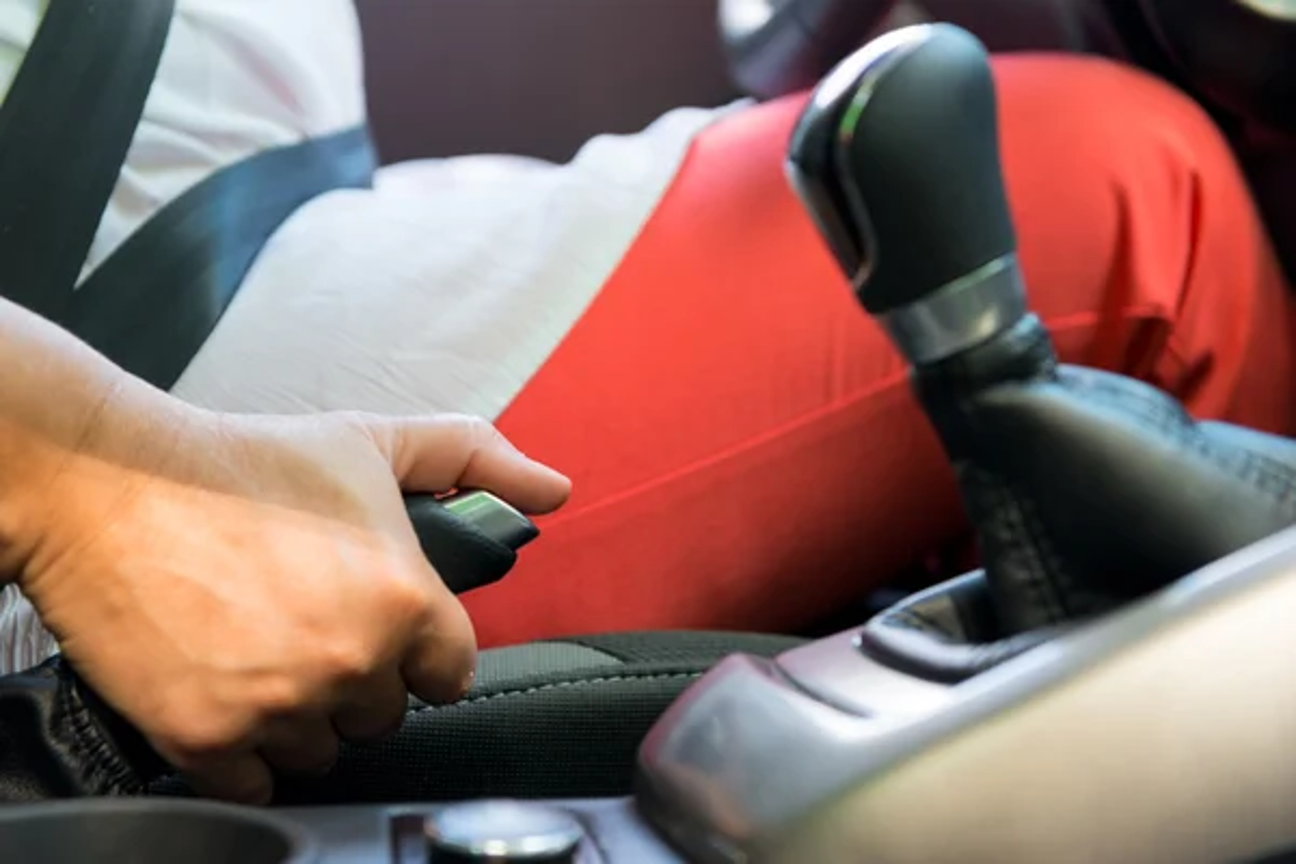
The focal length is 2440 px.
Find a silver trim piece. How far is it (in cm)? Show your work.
Position in the image: (960, 314)
Opposite edges: (895, 344), (1022, 281)
Size in pixels = √((1022 − 895)² + (344 − 281)²) = 142 px
Real size ≈ 4.3 cm
Depth = focal length × real size / size in pixels = 2440 × 4.3 / 142 = 73.9 cm
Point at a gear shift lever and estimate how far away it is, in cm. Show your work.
Position in the image: (914, 191)
Opposite edges: (880, 39), (949, 355)
Size in pixels = √((949 − 880)² + (355 − 39)²) = 323 px
Real size ≈ 9.8 cm
Depth = focal length × real size / size in pixels = 2440 × 9.8 / 323 = 74.0 cm
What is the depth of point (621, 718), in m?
0.78
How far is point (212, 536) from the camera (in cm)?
73.3
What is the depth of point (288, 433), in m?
0.76
